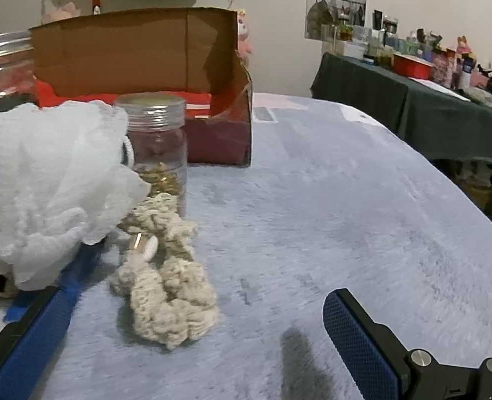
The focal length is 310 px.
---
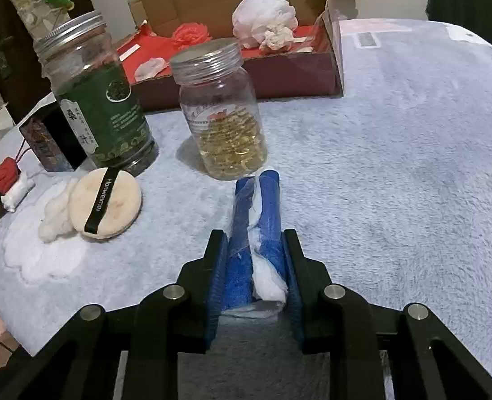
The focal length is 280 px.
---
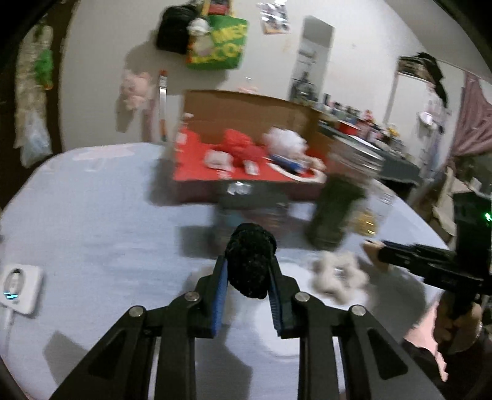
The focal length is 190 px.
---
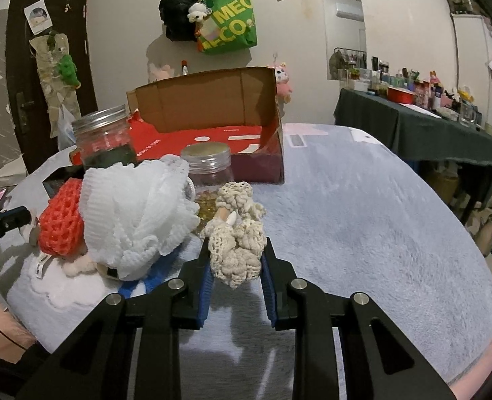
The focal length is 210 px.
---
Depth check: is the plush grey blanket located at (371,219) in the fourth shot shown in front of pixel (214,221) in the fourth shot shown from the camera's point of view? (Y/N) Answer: N
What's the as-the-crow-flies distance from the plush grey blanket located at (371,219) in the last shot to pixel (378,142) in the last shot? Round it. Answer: As the crow flies, the plush grey blanket located at (371,219) in the last shot to pixel (378,142) in the last shot is 27 cm.
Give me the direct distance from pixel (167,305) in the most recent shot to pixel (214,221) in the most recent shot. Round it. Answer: Pixel (167,305) in the most recent shot and pixel (214,221) in the most recent shot are 6 cm apart.
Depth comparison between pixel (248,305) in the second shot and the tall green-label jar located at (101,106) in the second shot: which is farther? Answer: Of pixel (248,305) in the second shot and the tall green-label jar located at (101,106) in the second shot, the camera is farther from the tall green-label jar located at (101,106) in the second shot.
